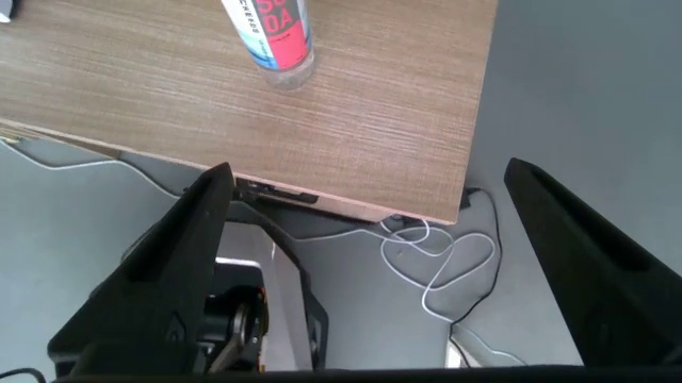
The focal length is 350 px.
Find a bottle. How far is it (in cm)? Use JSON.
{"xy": [269, 20], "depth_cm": 24.1}
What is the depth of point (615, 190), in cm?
108.8
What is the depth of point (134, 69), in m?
0.365
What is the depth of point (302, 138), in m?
0.355
